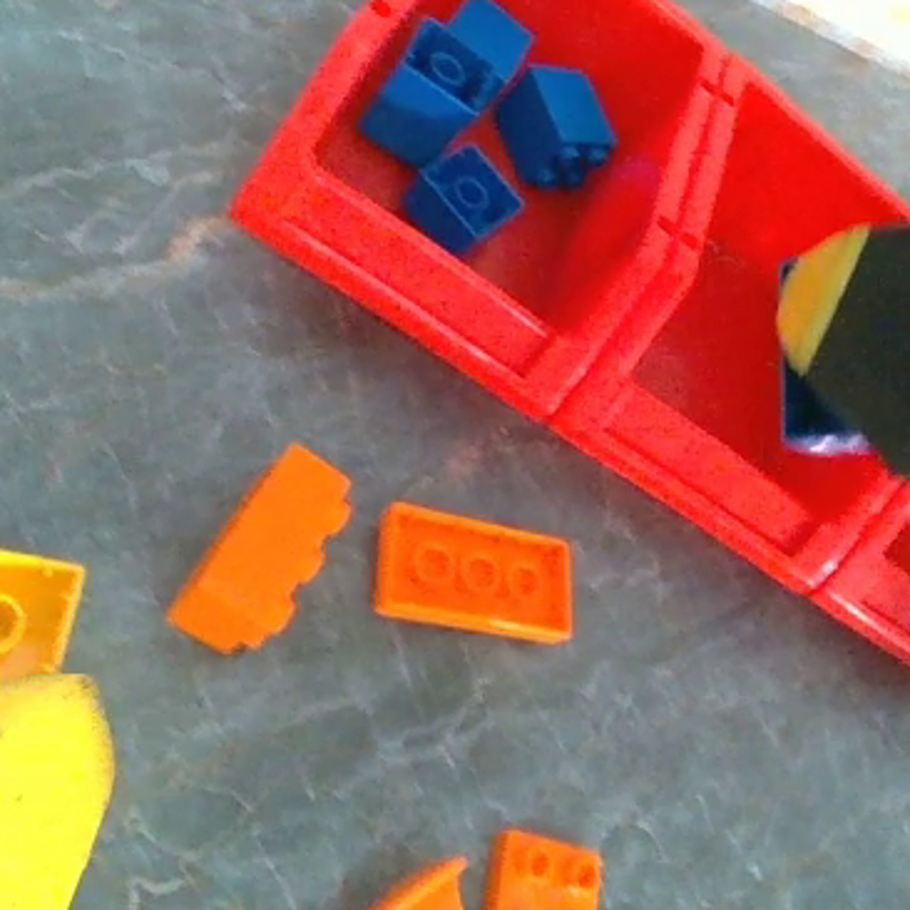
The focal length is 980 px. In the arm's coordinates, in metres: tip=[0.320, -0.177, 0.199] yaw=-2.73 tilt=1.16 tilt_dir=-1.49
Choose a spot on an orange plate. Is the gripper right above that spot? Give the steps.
Orange plate: pixel (476, 573)
Spot straight below the gripper: (93, 889)
Offset right in the image ≈ 0.088 m
Offset up in the image ≈ 0.094 m
Image right, in the arm's axes = (cos(yaw), sin(yaw)) = (cos(-2.73), sin(-2.73)) = (-0.916, -0.400)
Image up, in the arm's axes = (-sin(yaw), cos(yaw)) = (0.400, -0.916)
Move = offset right × image right + offset up × image up = 0.088 × (-0.916, -0.400) + 0.094 × (0.400, -0.916) = (-0.043, -0.121) m
Goal = tip + move = (0.320, -0.177) + (-0.043, -0.121) = (0.277, -0.298) m
Length of the move = √((-0.043)² + (-0.121)²) = 0.128 m
Lined up (within 0.02 m)? 0.128 ≥ 0.02, so no
